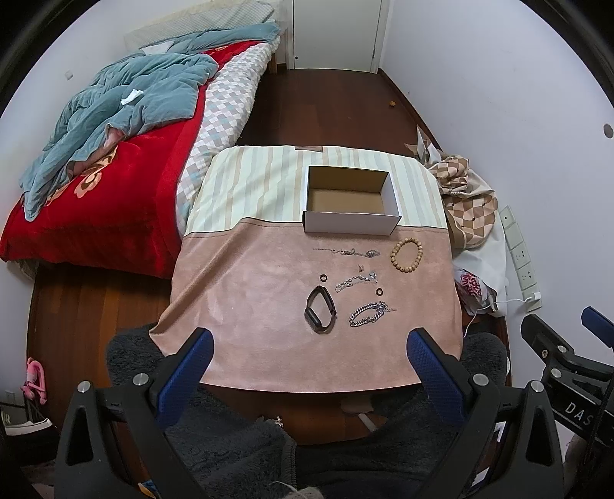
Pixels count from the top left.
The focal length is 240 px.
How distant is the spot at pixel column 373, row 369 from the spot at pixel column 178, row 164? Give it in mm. My estimate is 620 mm.
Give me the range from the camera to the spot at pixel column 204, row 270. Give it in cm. The camera is 40.3 cm from the spot at pixel column 204, row 270.
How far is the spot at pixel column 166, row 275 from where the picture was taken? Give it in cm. It's about 63.3 cm away.
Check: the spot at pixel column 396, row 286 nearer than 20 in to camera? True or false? true
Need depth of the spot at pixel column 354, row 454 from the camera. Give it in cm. The camera is 27.4 cm from the spot at pixel column 354, row 454.
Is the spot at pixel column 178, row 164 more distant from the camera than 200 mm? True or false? true
